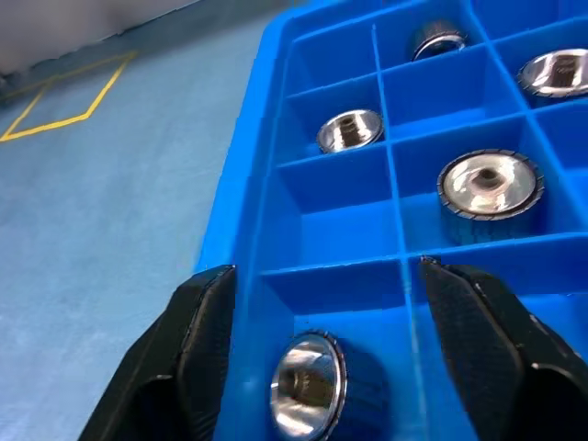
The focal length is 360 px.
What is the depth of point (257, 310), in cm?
12.8
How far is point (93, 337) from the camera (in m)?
0.200
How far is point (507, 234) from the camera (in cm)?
13.2
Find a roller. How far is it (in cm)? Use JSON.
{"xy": [312, 396], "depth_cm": 11.1}
